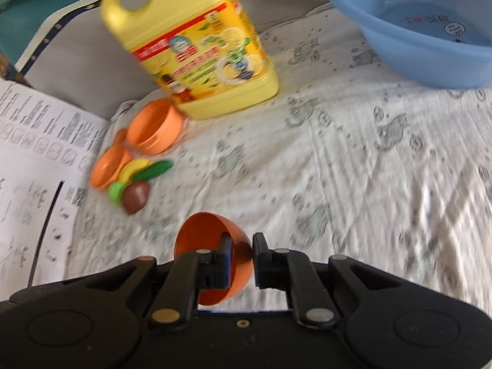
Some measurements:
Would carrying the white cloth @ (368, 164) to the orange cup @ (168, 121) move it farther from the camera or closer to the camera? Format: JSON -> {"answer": "farther"}
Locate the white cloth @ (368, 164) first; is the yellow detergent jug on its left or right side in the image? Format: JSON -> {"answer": "left"}
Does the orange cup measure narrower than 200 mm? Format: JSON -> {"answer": true}
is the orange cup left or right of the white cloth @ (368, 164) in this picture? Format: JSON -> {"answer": "left"}
